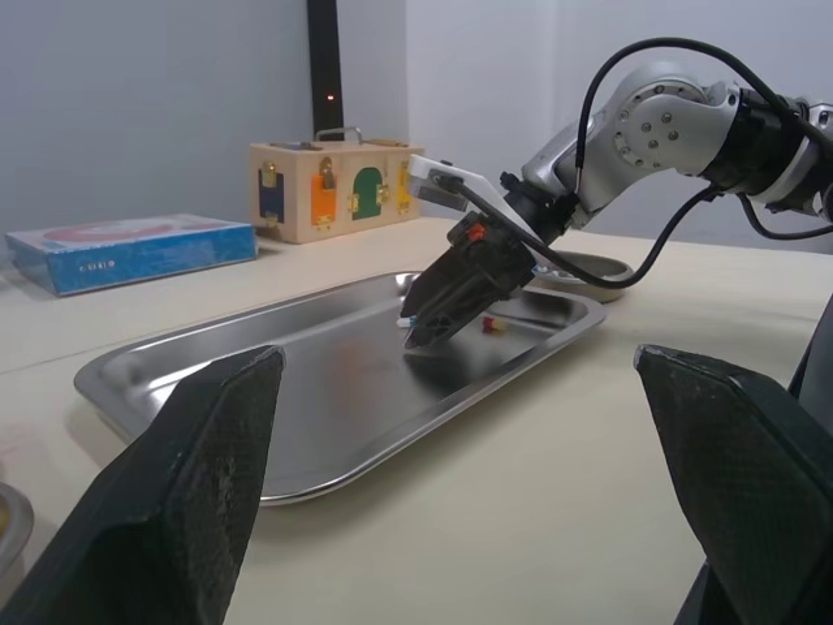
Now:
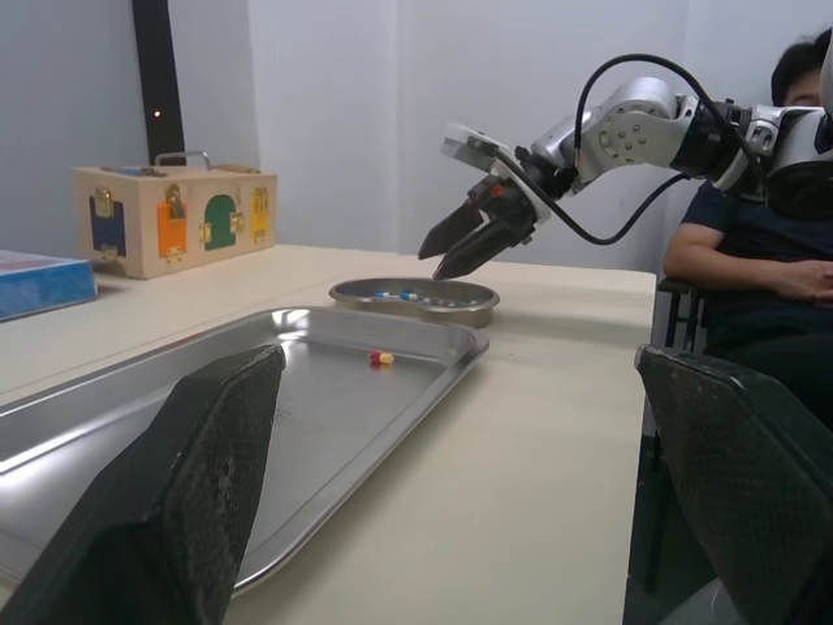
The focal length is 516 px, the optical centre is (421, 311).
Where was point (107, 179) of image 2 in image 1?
[272, 153]
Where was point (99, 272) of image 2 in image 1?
[261, 236]
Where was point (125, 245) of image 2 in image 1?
[283, 213]
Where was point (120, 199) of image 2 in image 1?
[281, 171]
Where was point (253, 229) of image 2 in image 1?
[397, 201]
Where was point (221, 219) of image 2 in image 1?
[369, 190]
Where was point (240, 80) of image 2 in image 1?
[394, 57]
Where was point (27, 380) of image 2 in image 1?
[193, 319]
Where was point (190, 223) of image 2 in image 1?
[340, 193]
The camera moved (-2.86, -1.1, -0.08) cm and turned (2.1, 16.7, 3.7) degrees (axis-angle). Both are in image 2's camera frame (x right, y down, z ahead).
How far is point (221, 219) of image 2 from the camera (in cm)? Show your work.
In image 1: (369, 190)
Lens distortion: small
With the camera's turn undone = (369, 190) rotated by (-2.1, -16.7, -3.7) degrees = (201, 210)
Shift in x = 201 - 221 = -20 px
Pixels from centre = 201 - 421 = -220 px
Depth = (focal length * move right - pixels from centre * move ahead) / shift = (516 * (-2.86) - (-220) * (-0.08)) / (-20) = (-1475.76 - 17.6) / (-20) = -1493.36 / (-20) = 74.7 cm
